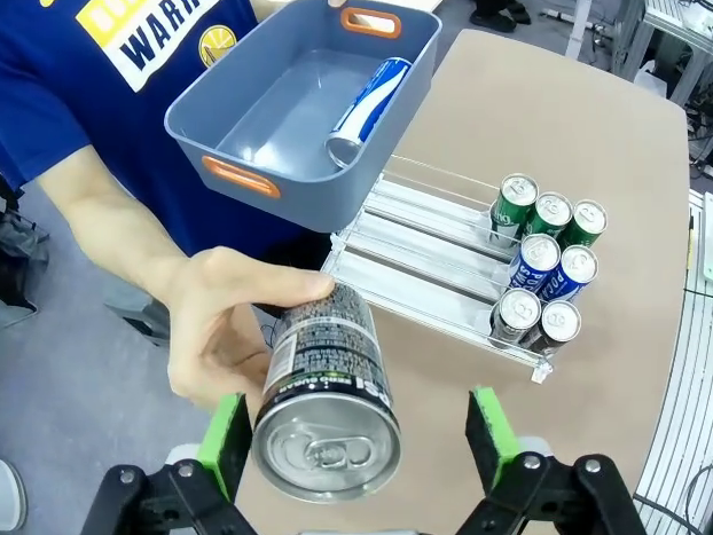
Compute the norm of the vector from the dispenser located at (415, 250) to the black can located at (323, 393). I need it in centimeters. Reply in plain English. It's about 51.2 cm.
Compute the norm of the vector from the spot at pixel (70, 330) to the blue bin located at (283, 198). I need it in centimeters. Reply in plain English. It's about 190.4 cm.
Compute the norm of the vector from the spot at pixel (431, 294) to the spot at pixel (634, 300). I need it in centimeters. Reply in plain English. It's about 34.5 cm.
